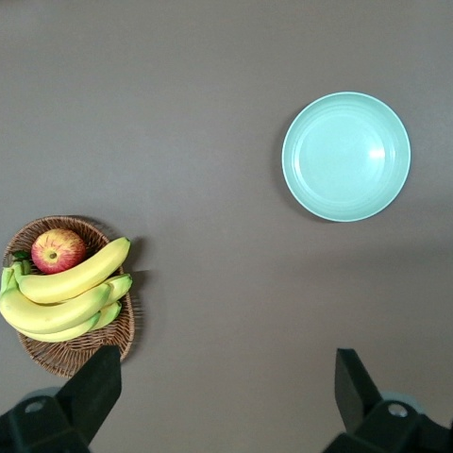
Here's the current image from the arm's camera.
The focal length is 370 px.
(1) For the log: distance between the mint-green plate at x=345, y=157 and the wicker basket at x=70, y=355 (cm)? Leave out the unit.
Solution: 57.4
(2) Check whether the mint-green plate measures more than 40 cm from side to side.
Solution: no
